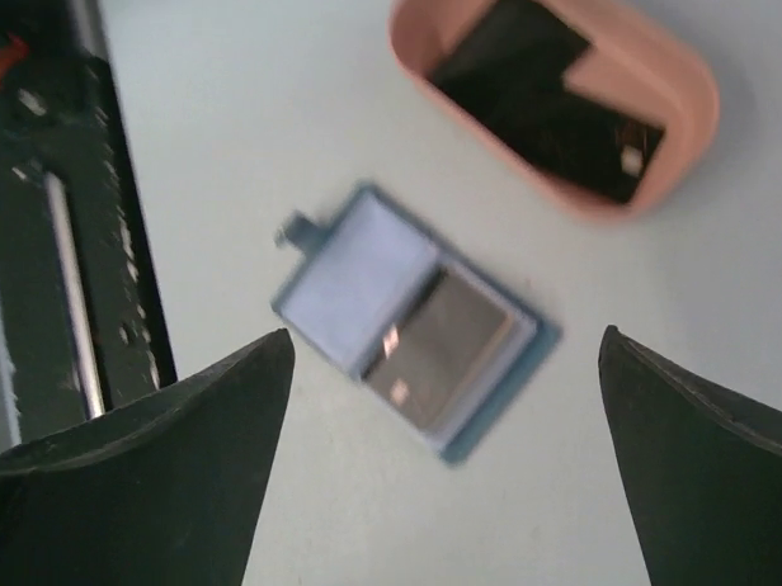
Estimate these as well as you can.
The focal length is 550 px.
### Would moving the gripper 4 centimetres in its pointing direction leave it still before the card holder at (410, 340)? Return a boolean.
True

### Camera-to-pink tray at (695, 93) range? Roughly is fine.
Roughly 30 centimetres

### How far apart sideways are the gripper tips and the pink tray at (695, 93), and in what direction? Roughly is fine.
14 centimetres to the right

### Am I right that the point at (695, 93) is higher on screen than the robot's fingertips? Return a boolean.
True

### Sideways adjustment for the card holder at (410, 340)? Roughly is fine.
2 centimetres to the left

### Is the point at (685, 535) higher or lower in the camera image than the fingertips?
Lower

